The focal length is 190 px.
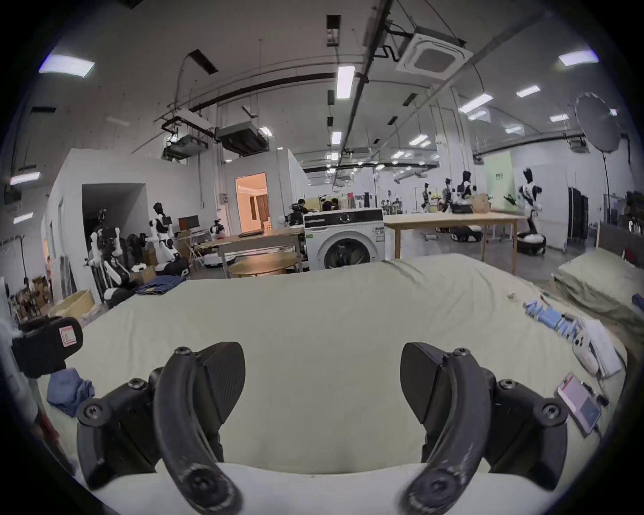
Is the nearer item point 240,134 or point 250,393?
point 250,393

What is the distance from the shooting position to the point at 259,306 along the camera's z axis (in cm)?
63.9

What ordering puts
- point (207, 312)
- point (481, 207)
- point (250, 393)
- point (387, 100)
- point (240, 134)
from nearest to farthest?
point (250, 393), point (207, 312), point (481, 207), point (240, 134), point (387, 100)

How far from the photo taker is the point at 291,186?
19.832 feet

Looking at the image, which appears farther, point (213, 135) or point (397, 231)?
point (213, 135)

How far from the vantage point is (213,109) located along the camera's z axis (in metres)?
4.23

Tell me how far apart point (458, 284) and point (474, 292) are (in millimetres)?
86

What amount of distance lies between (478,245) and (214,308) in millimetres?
4332

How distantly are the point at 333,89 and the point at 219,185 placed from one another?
17.178 ft

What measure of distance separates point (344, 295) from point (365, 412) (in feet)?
1.44

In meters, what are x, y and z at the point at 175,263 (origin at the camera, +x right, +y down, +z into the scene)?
(-2.797, 0.104, 2.952)

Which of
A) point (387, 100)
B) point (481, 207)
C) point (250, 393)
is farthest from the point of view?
point (387, 100)

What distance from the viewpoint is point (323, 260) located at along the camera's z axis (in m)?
1.42

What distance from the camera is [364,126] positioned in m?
7.63

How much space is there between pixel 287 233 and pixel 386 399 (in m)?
1.38

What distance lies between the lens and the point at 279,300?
67.4 cm

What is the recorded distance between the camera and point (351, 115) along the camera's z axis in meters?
4.60

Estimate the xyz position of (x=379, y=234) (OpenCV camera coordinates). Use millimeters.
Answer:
(422, -168, 1361)

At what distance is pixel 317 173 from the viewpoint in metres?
7.64

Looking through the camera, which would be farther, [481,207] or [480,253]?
[480,253]

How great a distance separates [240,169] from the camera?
5737 millimetres

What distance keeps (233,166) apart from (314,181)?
3.40 metres

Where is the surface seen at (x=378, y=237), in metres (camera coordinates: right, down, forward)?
(0.416, -0.151, 1.367)
